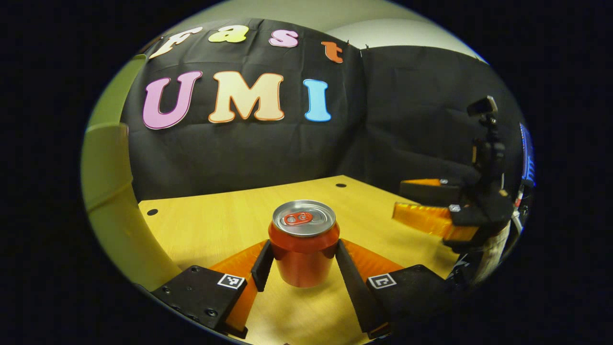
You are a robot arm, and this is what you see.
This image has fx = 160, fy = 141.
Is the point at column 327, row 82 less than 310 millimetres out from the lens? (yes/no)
No
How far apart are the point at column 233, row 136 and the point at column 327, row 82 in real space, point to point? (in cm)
Around 63.3 centimetres, point to point.
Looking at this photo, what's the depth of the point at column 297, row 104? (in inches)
I'd estimate 27.2 inches.
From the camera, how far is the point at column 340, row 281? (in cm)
It's 17.9 centimetres away.
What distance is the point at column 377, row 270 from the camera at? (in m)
Depth: 0.075 metres.
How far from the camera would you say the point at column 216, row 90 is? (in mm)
Somewhere near 476 millimetres.
